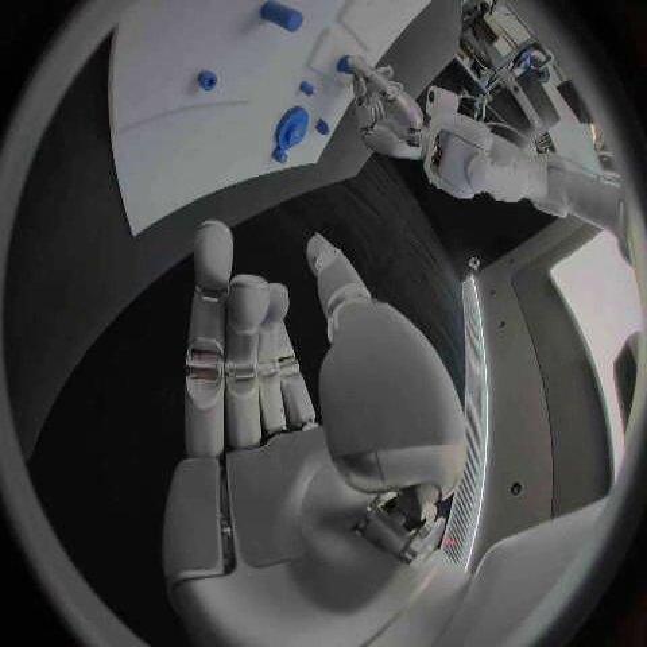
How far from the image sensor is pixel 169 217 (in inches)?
6.85

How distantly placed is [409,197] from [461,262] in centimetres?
126.4

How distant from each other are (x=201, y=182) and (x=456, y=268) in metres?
3.414

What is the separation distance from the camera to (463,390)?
1.294 meters

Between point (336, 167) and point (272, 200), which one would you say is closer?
point (272, 200)

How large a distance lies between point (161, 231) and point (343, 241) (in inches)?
39.16

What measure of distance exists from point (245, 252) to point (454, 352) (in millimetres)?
1800

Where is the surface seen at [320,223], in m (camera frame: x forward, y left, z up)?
(1.007, -0.013, 0.469)

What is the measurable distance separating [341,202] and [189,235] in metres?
1.174

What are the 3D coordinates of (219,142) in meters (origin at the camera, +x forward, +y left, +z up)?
(0.151, 0.114, 0.167)

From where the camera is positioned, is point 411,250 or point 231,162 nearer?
point 231,162

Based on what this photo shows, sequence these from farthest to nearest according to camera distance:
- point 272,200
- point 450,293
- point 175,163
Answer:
1. point 450,293
2. point 272,200
3. point 175,163

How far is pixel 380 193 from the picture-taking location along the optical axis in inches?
63.63

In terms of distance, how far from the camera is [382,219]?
1.424 meters

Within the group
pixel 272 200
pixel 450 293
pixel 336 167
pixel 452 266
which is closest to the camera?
pixel 272 200

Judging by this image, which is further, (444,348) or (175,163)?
(444,348)

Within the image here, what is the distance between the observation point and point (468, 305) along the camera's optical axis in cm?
192.9

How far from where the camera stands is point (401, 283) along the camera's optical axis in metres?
1.248

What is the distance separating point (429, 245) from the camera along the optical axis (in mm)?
1894

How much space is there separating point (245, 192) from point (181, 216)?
4.91 inches

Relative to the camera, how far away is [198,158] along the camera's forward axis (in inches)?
5.75

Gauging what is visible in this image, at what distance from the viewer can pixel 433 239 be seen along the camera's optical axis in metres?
2.119

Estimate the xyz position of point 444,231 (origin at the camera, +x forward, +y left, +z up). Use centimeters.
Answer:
(238.0, -203.8, 118.5)
